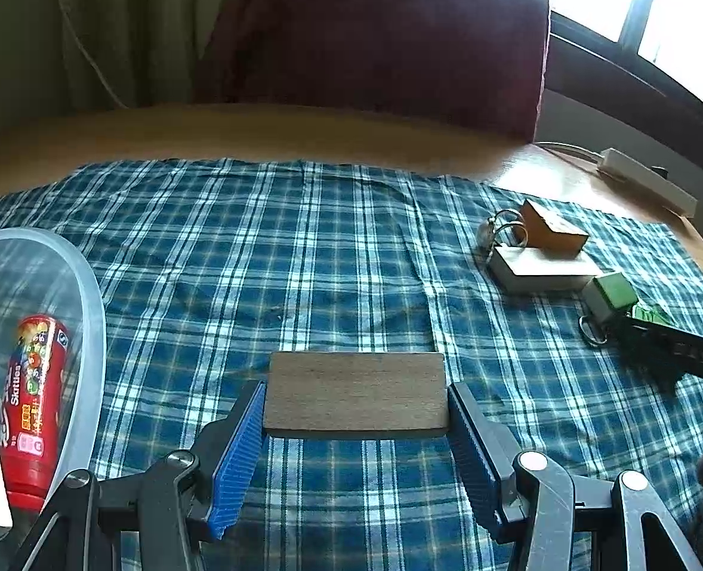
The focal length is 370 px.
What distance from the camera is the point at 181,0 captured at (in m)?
0.394

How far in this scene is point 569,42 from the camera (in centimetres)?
47.8

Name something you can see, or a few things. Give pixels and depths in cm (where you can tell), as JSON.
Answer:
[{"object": "orange wedge", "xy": [554, 234], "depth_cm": 22.8}, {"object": "checked cloth", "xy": [293, 258], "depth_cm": 21.4}, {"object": "green block", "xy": [614, 291], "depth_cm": 20.2}, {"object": "clear bowl", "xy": [91, 306]}]

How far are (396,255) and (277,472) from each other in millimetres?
146

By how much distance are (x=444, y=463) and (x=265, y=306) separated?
0.116 m

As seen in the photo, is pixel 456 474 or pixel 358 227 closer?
pixel 456 474

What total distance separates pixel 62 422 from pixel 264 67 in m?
0.489

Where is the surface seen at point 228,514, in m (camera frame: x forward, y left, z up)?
(0.067, 0.028, -0.051)

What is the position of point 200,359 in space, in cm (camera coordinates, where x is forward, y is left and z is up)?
(15.9, 7.1, -3.5)

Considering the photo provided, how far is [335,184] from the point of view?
0.905 ft

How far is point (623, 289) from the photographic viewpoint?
205mm

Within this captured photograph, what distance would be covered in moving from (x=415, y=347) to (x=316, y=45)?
0.426 meters

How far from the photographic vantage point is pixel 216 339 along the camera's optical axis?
6.58 inches

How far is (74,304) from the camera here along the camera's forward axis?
6.52 inches

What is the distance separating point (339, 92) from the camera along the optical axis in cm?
44.2

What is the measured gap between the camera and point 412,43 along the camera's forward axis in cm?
38.9

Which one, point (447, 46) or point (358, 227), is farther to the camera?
point (447, 46)

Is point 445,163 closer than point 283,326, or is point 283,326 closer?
point 283,326
